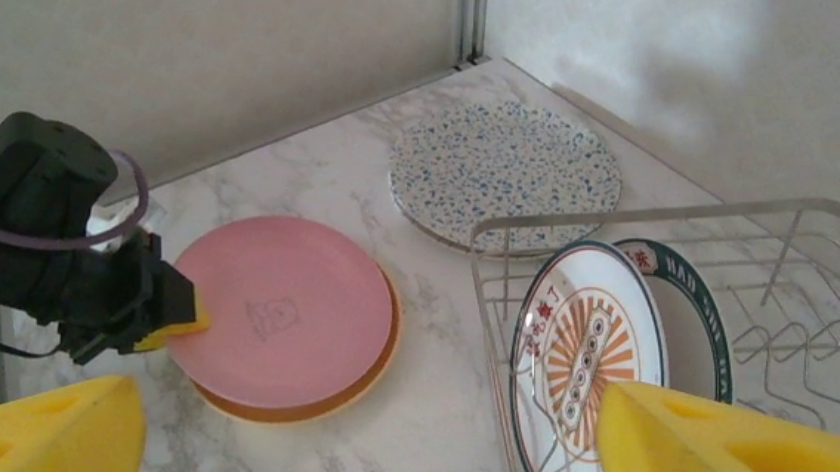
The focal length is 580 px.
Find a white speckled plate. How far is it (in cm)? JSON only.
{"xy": [471, 164], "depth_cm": 67.5}
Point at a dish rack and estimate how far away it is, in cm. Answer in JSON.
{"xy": [778, 335], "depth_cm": 50.1}
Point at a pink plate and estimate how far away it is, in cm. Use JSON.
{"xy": [296, 298], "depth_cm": 53.6}
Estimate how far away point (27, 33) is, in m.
0.60
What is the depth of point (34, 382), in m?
0.52
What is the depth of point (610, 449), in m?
0.09
